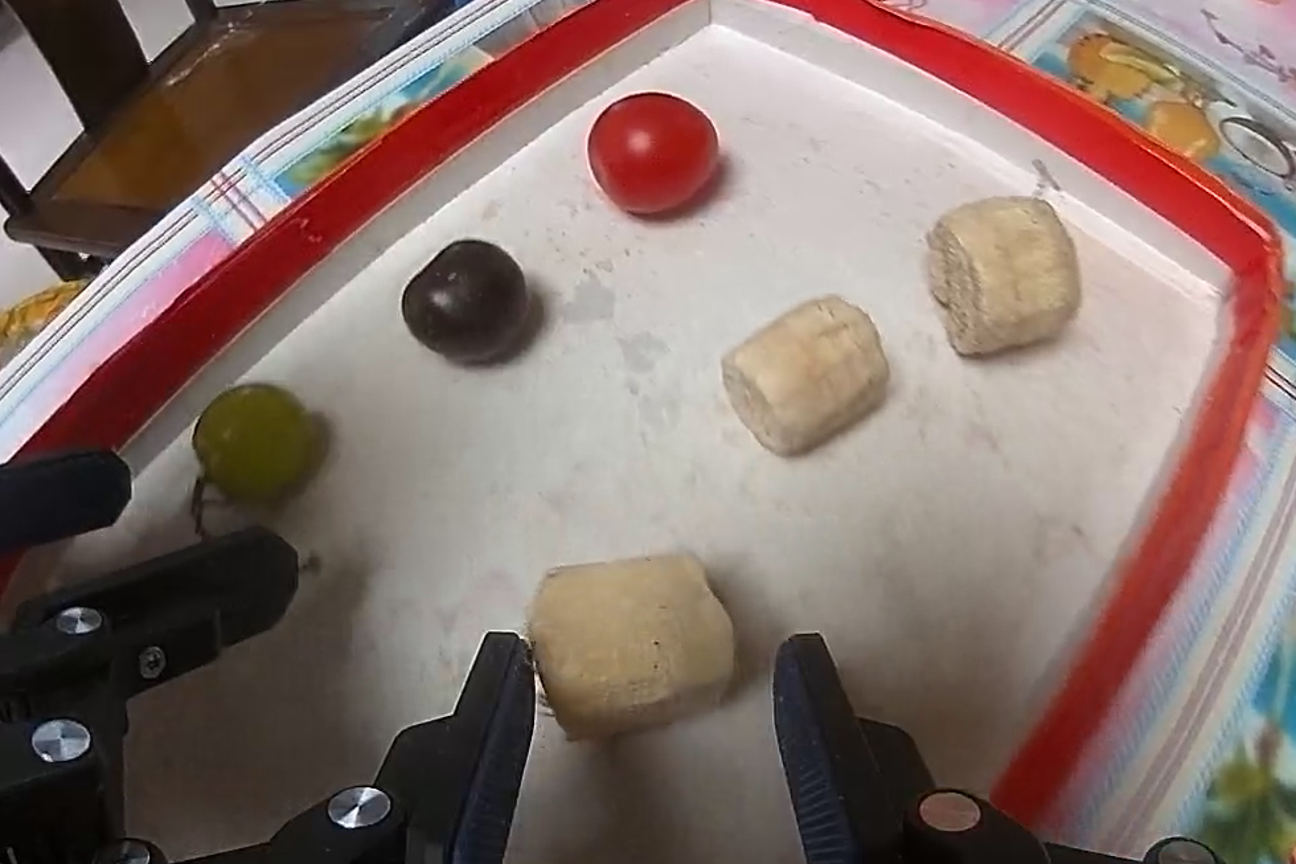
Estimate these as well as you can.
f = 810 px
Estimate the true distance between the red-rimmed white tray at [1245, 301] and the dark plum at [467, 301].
18.5 cm
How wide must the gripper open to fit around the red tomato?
3.2 cm
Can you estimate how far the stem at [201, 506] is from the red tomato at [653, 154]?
13.6 cm
